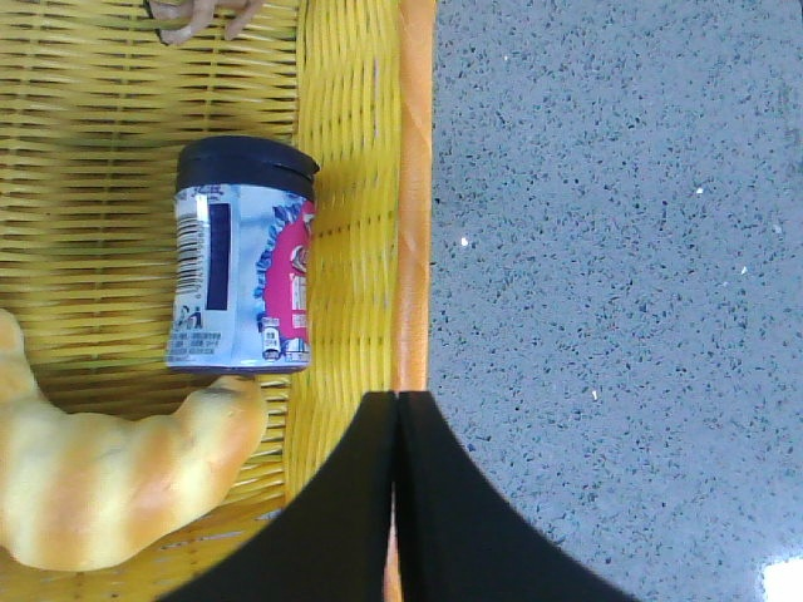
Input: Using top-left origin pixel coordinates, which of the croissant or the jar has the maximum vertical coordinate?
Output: The croissant
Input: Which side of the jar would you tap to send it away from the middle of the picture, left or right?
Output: Right
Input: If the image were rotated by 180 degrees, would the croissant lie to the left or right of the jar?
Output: Right
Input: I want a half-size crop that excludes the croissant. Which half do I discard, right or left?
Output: Left
